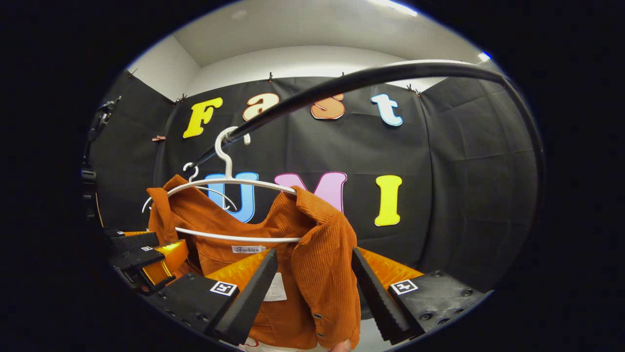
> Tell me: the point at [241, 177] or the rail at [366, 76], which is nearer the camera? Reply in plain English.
Going with the rail at [366, 76].
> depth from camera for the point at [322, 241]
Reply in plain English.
Estimated at 19.5 centimetres.
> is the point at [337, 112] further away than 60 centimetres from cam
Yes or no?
yes
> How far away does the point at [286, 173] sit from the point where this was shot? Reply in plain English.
73.6 centimetres.
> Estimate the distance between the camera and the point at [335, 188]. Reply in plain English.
About 73.7 centimetres from the camera.
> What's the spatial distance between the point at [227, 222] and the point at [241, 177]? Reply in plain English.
Around 53.1 centimetres, point to point.
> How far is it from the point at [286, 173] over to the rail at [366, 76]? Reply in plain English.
Estimated: 67.1 centimetres.
